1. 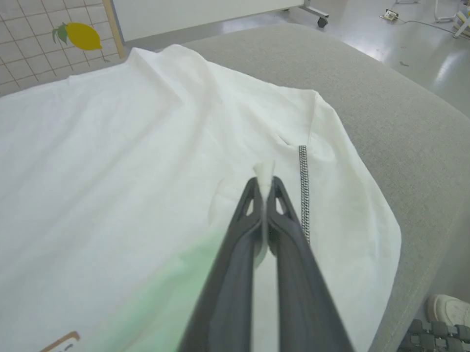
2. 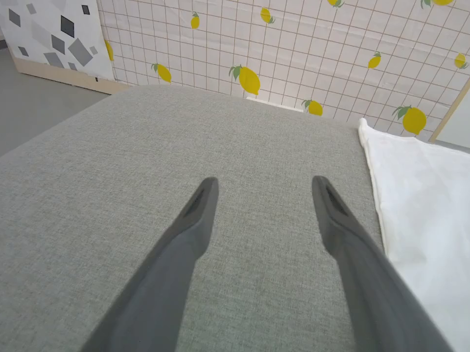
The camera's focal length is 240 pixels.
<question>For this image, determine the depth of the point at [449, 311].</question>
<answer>around 152 mm</answer>
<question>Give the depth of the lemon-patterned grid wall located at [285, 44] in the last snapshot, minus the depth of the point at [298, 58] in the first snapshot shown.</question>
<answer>342 mm</answer>
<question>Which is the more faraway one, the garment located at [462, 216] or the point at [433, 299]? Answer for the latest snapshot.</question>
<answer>the garment located at [462, 216]</answer>
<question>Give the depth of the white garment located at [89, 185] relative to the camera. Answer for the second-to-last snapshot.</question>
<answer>around 224 mm</answer>
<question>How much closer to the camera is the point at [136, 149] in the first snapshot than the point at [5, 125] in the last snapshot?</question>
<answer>630 mm</answer>
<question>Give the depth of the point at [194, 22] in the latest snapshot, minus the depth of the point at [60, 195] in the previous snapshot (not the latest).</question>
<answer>585 mm</answer>
